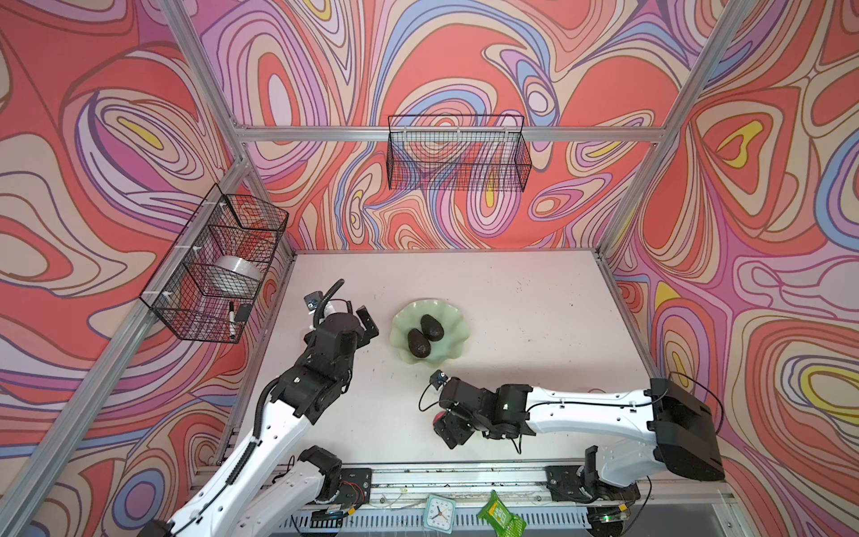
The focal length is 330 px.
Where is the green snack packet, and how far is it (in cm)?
(493, 507), 71.1 cm
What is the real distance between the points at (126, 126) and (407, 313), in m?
0.73
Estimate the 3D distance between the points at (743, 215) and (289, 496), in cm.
105.5
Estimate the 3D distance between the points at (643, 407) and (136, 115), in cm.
100.0
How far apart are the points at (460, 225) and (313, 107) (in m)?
0.59
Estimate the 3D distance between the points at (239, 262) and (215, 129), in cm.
38.7
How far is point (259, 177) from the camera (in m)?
1.02
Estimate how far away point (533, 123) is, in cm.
93.5
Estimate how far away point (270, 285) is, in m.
1.14
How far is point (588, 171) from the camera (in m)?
1.04
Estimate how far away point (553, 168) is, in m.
1.04
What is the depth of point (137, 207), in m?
0.62
